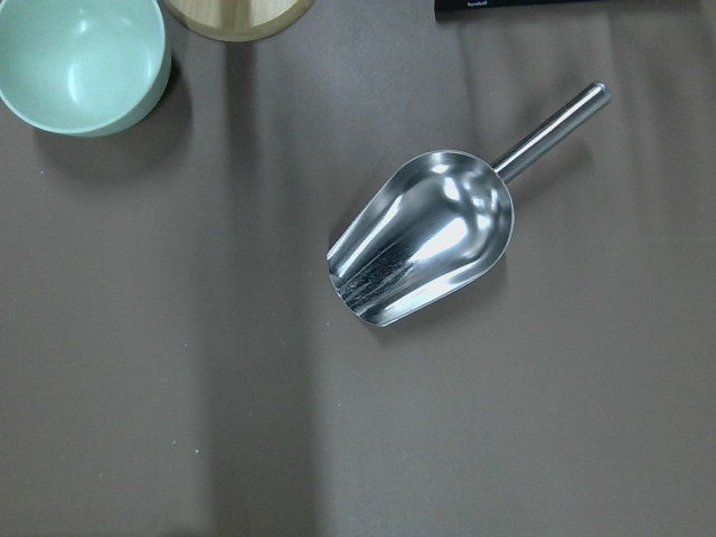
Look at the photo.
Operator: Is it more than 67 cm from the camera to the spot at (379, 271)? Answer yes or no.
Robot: No.
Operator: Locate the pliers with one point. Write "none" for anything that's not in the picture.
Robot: none
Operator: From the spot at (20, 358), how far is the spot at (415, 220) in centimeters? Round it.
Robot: Around 34 cm.
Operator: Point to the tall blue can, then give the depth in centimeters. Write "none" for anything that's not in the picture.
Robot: none
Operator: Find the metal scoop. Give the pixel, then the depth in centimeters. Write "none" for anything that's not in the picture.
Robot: (423, 237), 39 cm
